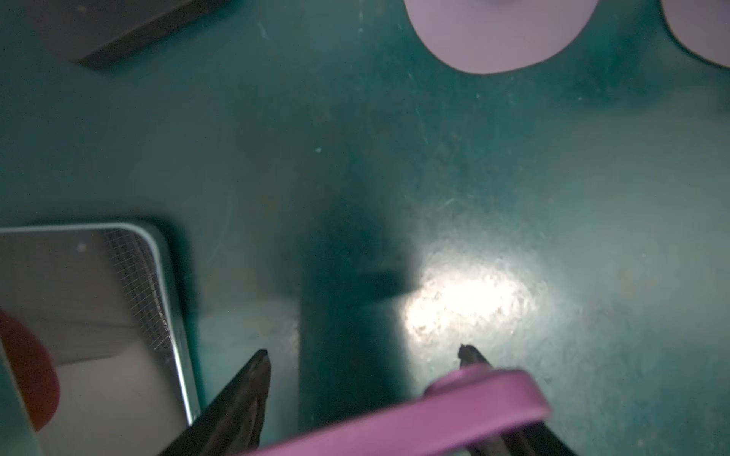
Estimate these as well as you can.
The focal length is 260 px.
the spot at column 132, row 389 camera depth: 11.7 cm
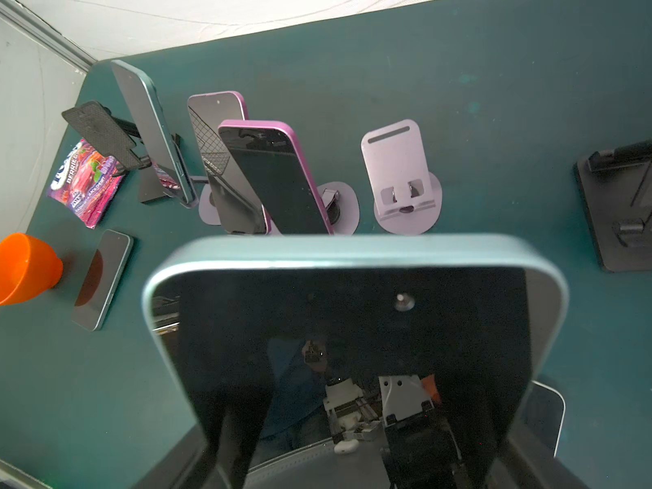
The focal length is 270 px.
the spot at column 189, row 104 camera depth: 30.7 cm
